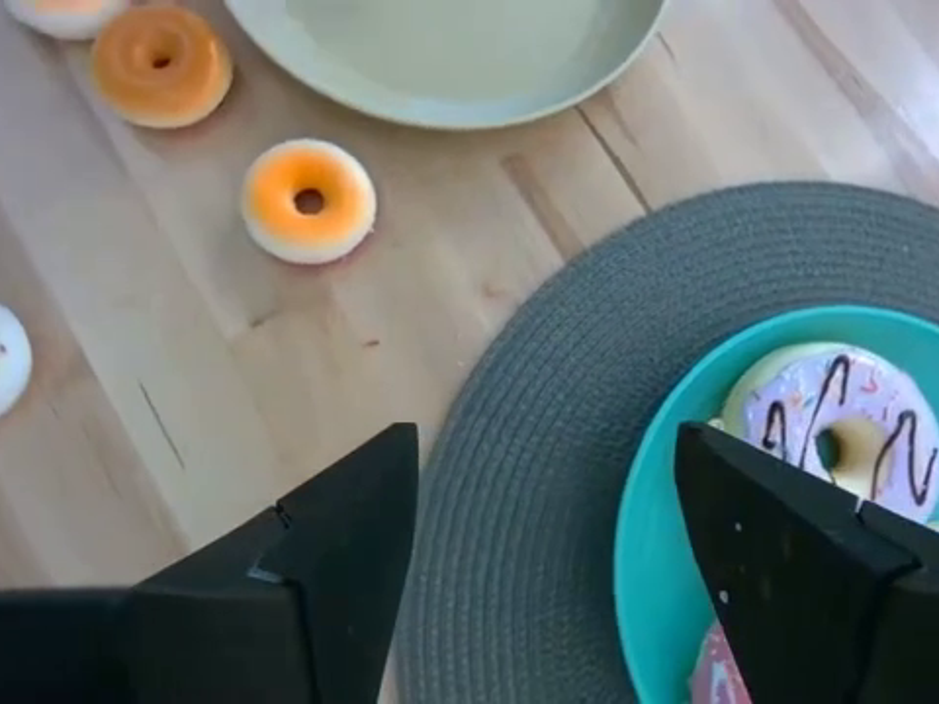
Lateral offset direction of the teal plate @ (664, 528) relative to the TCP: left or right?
right
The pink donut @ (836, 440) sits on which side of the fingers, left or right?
right
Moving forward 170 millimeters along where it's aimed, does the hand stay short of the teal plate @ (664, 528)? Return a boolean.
false
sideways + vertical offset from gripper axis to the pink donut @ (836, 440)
right 11.5 centimeters and down 6.1 centimeters
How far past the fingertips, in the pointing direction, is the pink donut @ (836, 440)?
11.4 centimeters
